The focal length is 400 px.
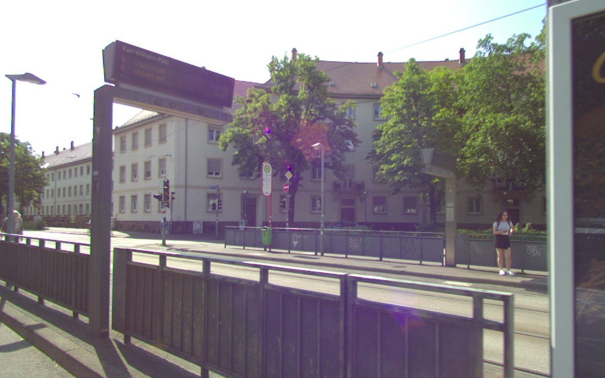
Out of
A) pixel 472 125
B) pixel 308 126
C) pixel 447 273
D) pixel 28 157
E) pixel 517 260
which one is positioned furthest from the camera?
pixel 28 157

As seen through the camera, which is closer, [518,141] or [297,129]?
[518,141]

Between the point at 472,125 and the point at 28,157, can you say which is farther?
the point at 28,157

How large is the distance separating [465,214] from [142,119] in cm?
3180

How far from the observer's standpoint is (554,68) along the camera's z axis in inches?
65.3

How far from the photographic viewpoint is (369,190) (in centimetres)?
3916

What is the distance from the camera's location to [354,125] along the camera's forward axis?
34707 mm

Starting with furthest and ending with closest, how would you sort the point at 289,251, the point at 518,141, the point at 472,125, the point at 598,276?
1. the point at 472,125
2. the point at 518,141
3. the point at 289,251
4. the point at 598,276

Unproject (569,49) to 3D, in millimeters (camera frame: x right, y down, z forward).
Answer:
(1022, -518, 1539)

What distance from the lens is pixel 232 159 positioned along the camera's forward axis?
1443 inches

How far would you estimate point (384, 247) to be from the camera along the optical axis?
13077 millimetres

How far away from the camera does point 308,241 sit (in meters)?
15.3

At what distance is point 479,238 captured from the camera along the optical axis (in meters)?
11.0

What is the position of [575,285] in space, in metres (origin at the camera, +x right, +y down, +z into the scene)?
(5.44, 1.87, 7.82)

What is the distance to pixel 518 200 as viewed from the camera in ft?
121

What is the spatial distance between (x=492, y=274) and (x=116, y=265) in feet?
35.0

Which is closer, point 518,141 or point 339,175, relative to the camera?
point 518,141

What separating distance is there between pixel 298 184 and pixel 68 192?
5008 centimetres

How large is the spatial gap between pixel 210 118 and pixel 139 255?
11460 millimetres

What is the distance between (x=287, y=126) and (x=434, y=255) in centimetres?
2068

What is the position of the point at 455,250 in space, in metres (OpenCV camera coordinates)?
(4.42, 1.72, 11.45)

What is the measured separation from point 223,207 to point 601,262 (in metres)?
31.1

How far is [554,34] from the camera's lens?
63.8 inches
